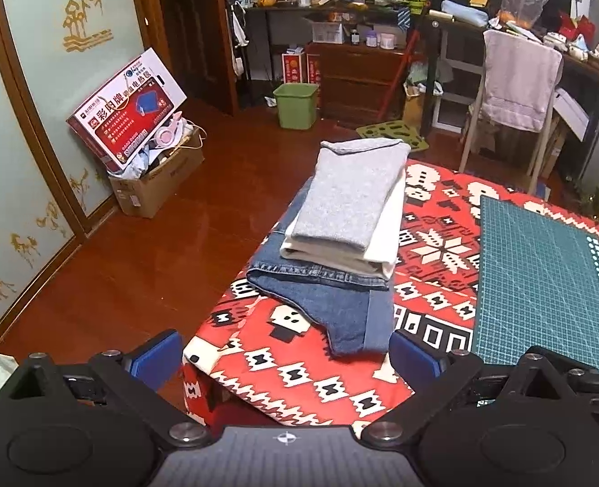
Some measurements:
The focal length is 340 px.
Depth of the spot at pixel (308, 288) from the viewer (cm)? About 42.9 cm.
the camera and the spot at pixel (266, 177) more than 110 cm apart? Yep.
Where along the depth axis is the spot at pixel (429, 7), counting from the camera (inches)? About 49.4 in.
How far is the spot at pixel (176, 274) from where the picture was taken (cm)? About 115.2 cm.
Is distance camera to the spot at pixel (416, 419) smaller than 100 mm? Yep.
